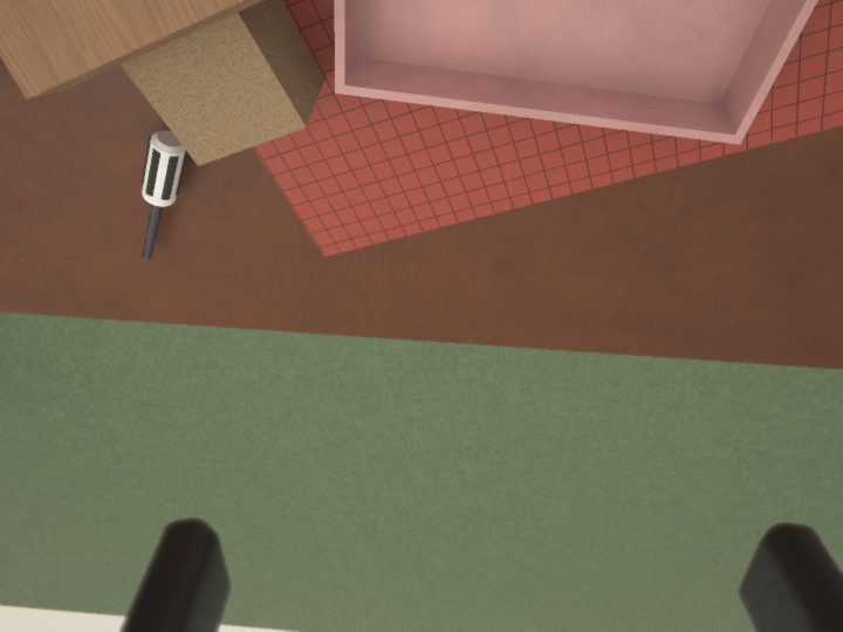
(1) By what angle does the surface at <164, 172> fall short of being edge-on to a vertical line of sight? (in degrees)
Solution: 83 degrees.
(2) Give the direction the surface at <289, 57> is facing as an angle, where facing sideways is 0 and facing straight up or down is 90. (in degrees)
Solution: 0 degrees.
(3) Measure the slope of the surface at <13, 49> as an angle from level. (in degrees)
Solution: 18 degrees.
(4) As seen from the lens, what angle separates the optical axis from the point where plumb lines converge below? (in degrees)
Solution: 47 degrees.
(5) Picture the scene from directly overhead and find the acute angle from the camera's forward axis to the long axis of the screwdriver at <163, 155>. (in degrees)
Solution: 22 degrees.
